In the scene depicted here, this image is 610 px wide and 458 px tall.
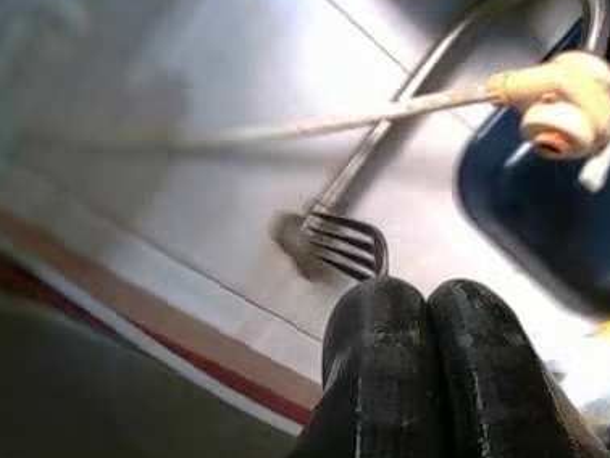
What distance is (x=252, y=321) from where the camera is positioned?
1.879 ft

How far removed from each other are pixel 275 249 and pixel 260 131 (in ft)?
0.361

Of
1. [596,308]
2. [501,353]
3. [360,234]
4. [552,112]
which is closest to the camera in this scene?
[501,353]

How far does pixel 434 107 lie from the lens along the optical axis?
1.400ft

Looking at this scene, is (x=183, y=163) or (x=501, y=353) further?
(x=183, y=163)

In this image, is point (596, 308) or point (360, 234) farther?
point (596, 308)

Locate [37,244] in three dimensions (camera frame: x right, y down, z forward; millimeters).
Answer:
(-190, 12, 487)

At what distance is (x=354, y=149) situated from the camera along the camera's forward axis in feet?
1.750

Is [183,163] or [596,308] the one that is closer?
[183,163]

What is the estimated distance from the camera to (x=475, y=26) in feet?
1.716

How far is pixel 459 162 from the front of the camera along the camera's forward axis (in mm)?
569

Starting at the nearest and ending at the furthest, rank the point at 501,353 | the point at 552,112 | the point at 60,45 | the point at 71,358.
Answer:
the point at 501,353 → the point at 60,45 → the point at 552,112 → the point at 71,358

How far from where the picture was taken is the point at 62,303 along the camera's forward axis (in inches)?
17.41

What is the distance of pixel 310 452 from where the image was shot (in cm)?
6.0

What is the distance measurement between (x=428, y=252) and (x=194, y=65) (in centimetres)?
26.1

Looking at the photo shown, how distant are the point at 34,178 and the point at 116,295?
10.2cm

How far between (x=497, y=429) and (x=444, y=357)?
14 mm

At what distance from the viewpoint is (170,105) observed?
495mm

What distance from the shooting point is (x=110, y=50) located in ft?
1.556

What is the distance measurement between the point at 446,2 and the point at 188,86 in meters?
0.216

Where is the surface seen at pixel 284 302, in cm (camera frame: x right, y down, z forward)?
(-1.7, 6.5, 57.4)

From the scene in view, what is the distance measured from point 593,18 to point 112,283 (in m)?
0.387

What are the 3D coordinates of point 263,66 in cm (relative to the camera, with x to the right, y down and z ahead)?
(-3.0, -12.2, 50.3)
